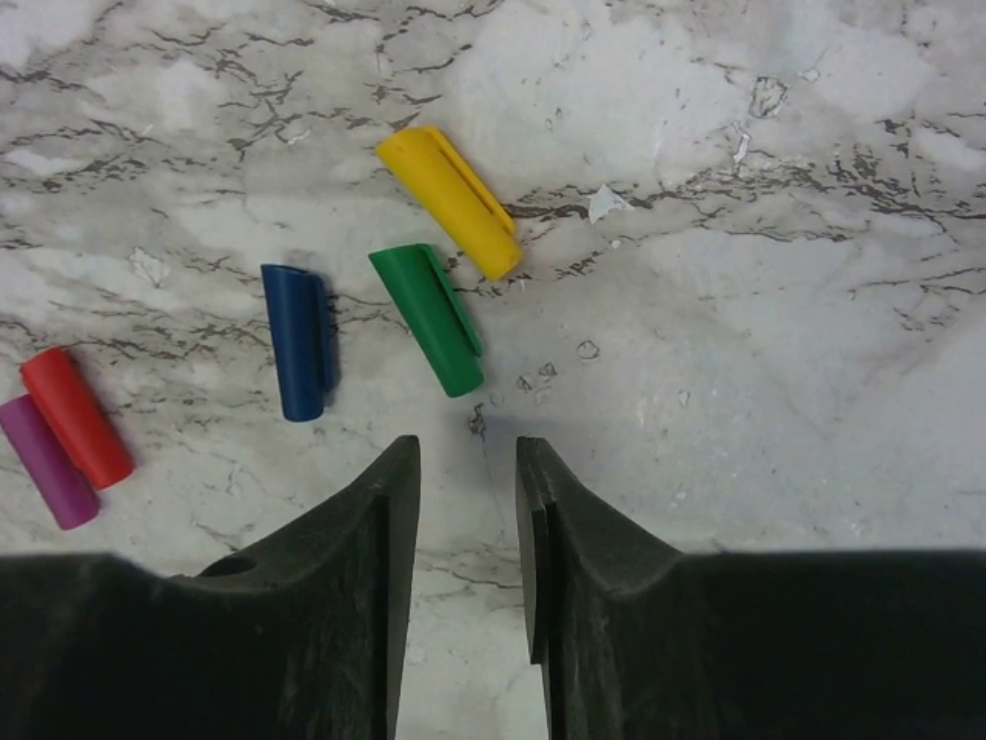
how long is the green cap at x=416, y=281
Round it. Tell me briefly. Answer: Along its longest axis, the green cap at x=416, y=281 measures 4 centimeters.
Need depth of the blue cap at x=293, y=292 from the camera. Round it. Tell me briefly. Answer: Measured from the camera, the blue cap at x=293, y=292 is 15 centimeters away.
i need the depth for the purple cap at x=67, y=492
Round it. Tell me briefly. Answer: Along the camera's viewing axis, the purple cap at x=67, y=492 is 18 centimeters out.
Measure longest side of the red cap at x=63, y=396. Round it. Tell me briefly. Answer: Measured along its longest side, the red cap at x=63, y=396 is about 4 centimeters.
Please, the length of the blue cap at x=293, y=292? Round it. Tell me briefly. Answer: The maximum extent of the blue cap at x=293, y=292 is roughly 4 centimeters.
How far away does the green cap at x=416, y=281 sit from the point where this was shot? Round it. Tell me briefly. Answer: In camera coordinates, the green cap at x=416, y=281 has a depth of 15 centimeters.
